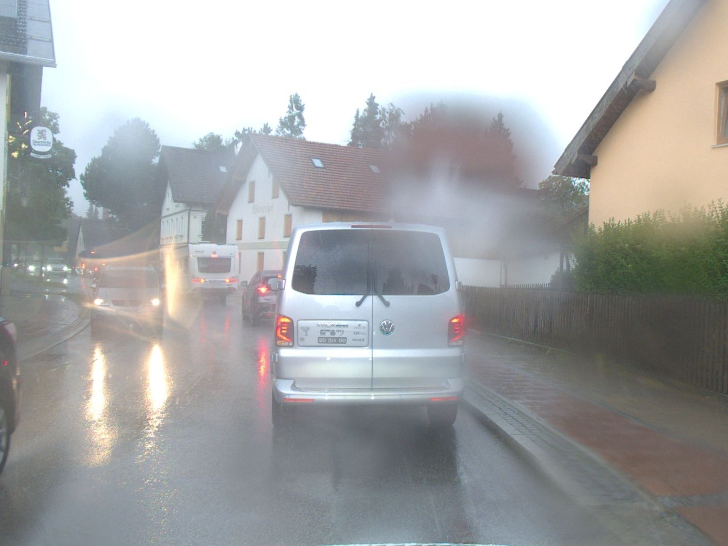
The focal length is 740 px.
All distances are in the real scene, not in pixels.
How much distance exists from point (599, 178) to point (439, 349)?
40.0 feet

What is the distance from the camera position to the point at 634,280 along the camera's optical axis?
10.9m

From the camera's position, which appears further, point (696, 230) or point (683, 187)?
point (683, 187)

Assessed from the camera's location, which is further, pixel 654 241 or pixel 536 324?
pixel 536 324

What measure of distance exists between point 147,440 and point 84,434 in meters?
0.72

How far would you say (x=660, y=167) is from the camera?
15.8m

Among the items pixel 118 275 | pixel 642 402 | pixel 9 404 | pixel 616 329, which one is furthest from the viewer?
pixel 118 275

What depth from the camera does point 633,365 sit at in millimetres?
10640

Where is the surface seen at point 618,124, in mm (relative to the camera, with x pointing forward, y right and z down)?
(16878, 5853, -3258)

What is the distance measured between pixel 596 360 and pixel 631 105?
7.28 meters

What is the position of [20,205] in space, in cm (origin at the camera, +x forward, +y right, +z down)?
(3613, -1649, -311)

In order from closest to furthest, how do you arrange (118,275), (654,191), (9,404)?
(9,404) → (654,191) → (118,275)

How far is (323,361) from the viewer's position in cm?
662

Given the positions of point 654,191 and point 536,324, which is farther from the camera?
point 654,191

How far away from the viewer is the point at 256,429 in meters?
6.45

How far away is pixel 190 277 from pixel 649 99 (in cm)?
2295

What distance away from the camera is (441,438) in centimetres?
659

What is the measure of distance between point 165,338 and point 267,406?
1395cm

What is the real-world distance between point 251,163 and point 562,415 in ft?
141

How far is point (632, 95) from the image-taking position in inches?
643

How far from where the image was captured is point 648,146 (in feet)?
52.6

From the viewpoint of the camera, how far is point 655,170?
52.0ft

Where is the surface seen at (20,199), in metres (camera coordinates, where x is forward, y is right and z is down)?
(35.91, -16.35, -3.33)
